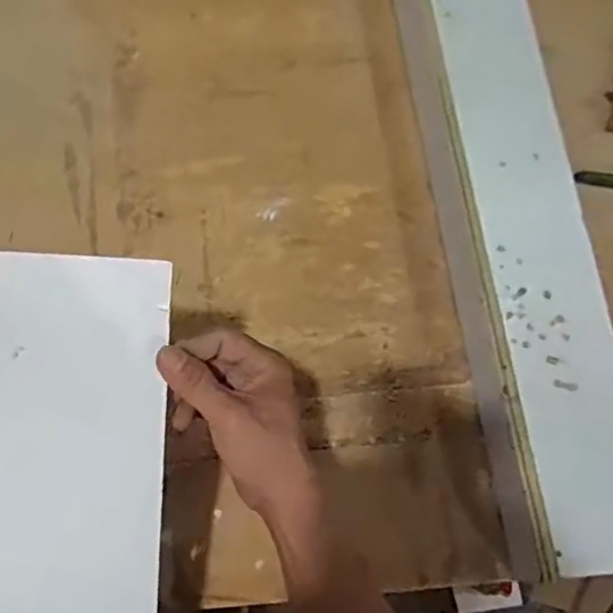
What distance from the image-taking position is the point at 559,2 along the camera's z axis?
875 mm

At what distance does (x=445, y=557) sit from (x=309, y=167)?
0.43 meters

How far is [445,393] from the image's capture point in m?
0.68

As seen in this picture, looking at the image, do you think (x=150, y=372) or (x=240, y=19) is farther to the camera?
(x=240, y=19)

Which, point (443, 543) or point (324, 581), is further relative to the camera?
point (443, 543)

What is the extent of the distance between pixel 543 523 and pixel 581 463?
12.4cm

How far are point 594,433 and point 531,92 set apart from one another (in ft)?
1.25

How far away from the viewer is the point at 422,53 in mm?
778

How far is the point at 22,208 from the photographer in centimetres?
68.9

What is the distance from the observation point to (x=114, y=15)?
79.0cm

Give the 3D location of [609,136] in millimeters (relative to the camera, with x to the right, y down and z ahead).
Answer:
(325, -180, 820)

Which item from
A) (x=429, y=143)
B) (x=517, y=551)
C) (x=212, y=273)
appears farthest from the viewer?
(x=429, y=143)

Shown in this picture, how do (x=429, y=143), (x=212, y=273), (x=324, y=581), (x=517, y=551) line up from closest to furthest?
(x=324, y=581) < (x=517, y=551) < (x=212, y=273) < (x=429, y=143)

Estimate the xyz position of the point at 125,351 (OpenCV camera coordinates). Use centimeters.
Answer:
(-11.4, 2.8, 40.0)

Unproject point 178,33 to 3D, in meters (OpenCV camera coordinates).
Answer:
(-0.153, -0.314, 0.799)

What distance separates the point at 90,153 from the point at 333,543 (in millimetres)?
522

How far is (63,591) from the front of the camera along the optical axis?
430 mm

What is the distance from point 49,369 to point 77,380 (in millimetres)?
19

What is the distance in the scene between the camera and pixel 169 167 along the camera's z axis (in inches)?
28.79

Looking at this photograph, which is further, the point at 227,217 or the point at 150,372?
the point at 227,217

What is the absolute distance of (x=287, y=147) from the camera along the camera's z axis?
76.4 cm

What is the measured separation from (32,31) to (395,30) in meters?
0.42

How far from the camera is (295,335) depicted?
684mm
